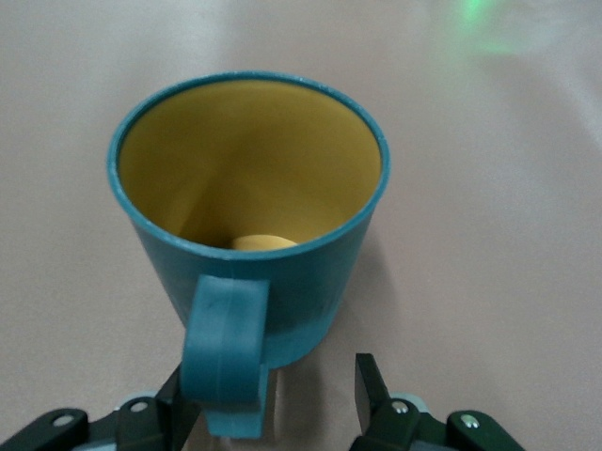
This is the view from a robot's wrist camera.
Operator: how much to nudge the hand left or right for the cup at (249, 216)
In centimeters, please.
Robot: left 1.7 cm
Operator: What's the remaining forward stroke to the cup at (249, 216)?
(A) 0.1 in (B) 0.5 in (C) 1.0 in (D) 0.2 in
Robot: (C)
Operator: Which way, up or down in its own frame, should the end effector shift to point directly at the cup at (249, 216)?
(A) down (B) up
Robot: (B)
